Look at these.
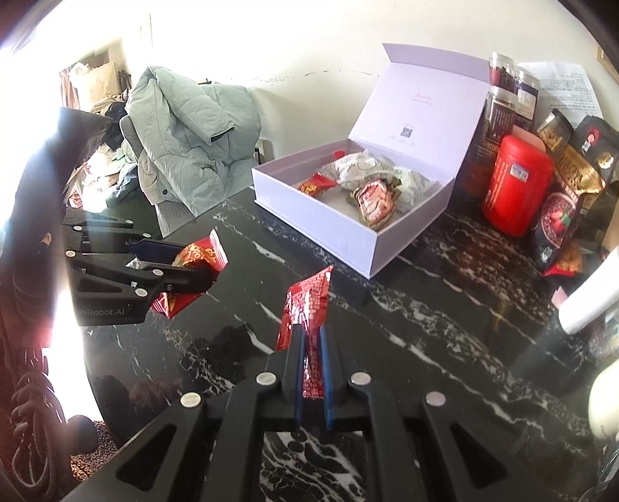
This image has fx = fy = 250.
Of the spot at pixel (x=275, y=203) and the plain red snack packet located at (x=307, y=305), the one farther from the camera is the spot at pixel (x=275, y=203).
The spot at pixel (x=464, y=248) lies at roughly 29.0 centimetres from the camera.
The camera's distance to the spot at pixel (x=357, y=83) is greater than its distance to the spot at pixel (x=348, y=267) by 28.7 centimetres.
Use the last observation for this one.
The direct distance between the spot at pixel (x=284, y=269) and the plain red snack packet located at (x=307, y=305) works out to 14.2 centimetres.
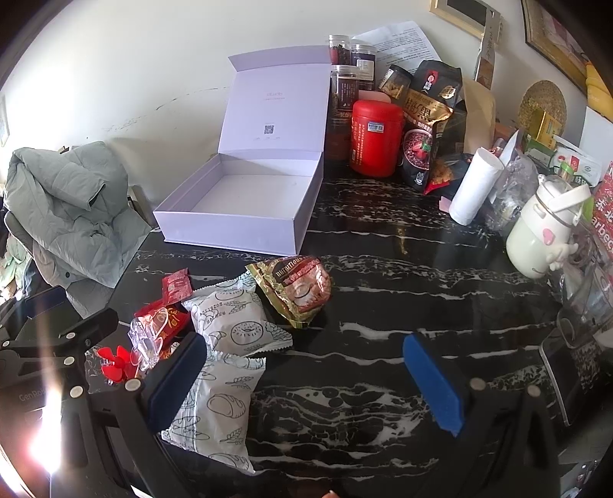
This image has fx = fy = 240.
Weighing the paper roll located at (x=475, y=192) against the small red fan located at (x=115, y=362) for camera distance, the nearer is the small red fan.
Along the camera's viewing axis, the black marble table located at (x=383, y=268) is 28.6 centimetres out.
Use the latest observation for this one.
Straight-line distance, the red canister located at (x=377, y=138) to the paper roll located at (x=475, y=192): 20.4 centimetres.
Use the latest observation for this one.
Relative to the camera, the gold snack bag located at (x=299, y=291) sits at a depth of 22.5 centimetres.
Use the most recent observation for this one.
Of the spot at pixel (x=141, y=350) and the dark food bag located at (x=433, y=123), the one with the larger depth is the dark food bag located at (x=433, y=123).
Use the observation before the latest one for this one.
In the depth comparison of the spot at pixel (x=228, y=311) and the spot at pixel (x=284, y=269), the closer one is the spot at pixel (x=228, y=311).
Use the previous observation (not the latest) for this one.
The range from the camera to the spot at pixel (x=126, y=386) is 16.1 centimetres.
